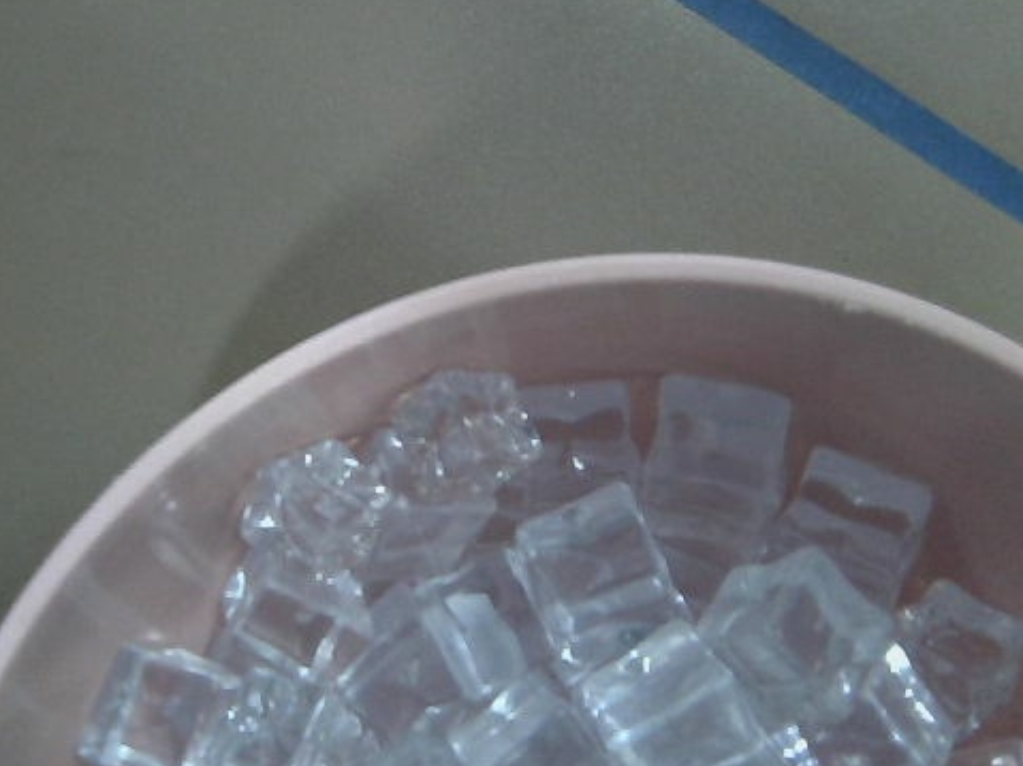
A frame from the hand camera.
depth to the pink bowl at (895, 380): 6 inches
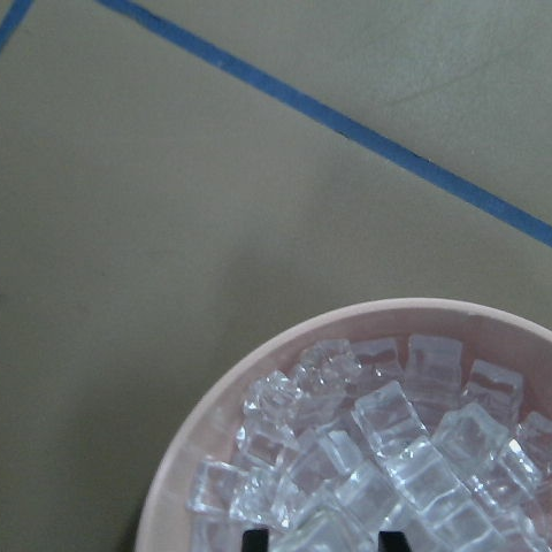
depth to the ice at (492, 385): 9 inches
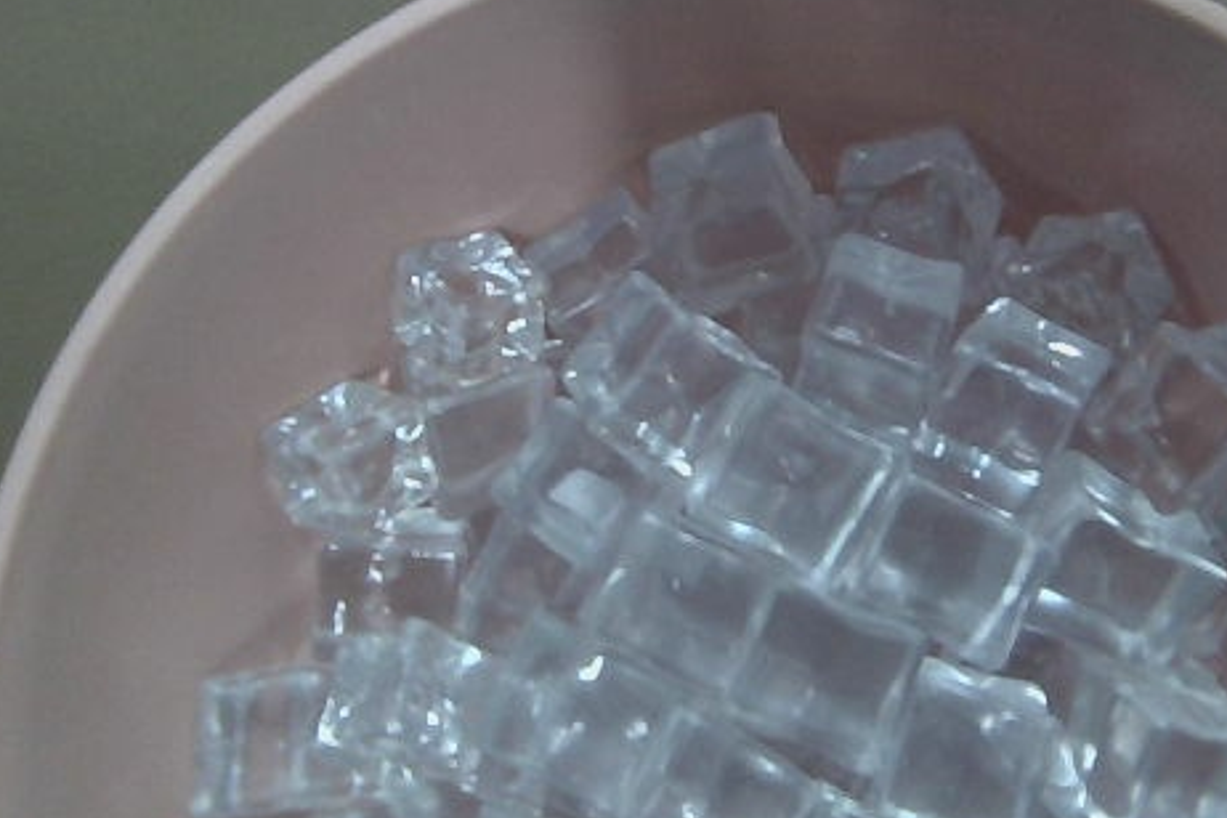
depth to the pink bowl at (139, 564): 7 inches
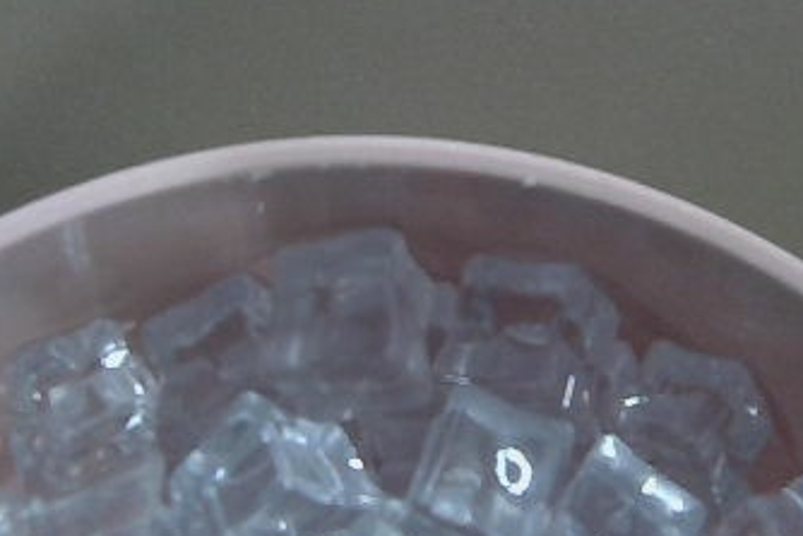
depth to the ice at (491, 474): 7 inches
